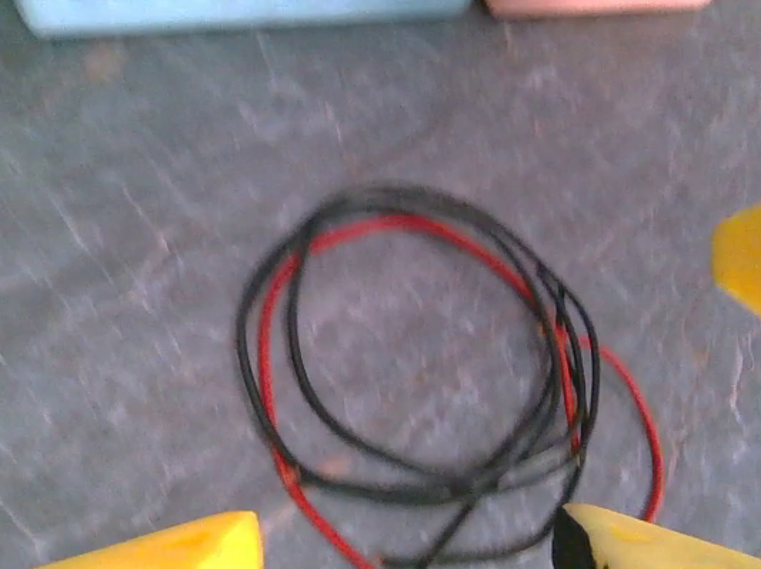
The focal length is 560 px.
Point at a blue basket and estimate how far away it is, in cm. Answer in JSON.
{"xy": [54, 9], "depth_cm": 18.5}
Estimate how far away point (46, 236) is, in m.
0.177
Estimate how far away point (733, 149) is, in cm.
34.1
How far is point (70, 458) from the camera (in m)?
0.161
